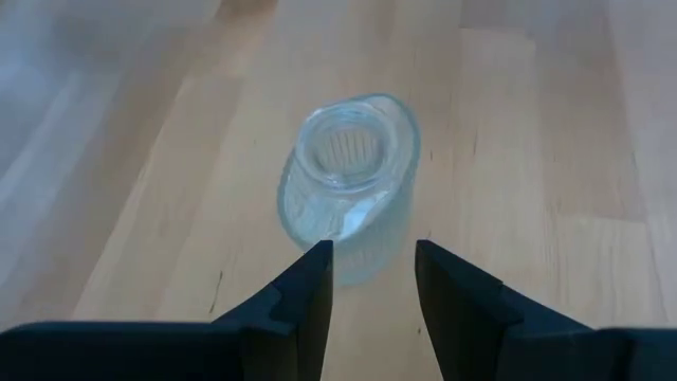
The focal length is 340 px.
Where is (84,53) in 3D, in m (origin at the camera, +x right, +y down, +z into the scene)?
(-0.196, -0.107, 0.258)

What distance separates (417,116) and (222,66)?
140mm

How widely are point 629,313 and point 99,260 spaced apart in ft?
0.857

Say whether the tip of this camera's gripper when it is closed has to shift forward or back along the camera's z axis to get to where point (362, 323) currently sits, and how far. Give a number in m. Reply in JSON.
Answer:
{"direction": "forward", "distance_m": 0.049}

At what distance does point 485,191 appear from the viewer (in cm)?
18.0

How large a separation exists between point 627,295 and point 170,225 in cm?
22.8

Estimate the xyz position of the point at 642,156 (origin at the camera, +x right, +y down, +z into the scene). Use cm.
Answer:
(16.0, -2.0, 18.0)

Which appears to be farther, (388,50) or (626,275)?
(388,50)

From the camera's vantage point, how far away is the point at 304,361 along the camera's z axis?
0.063 metres

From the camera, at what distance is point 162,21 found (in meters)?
0.265

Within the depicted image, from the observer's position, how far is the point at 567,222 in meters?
0.169

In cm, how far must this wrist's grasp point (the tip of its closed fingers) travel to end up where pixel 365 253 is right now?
6.3

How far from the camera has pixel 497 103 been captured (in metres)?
0.203

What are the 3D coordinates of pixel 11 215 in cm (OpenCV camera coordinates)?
(-19.7, 1.3, 20.2)

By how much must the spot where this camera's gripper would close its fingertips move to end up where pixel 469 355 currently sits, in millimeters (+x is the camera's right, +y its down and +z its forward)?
(16, 14, -39)

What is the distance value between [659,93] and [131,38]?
1.166 feet

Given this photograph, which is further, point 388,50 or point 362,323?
point 388,50

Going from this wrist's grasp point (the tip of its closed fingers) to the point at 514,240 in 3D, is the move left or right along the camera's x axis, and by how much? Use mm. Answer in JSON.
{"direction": "right", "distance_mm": 75}

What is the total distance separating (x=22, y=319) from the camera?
0.175 meters

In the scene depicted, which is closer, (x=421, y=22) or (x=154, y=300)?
(x=154, y=300)

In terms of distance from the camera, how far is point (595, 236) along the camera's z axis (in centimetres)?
16.5

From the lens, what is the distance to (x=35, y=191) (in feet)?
0.683

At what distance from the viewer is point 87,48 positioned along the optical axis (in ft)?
0.857

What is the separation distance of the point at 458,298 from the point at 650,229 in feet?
0.499

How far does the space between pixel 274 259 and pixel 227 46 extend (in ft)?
0.540
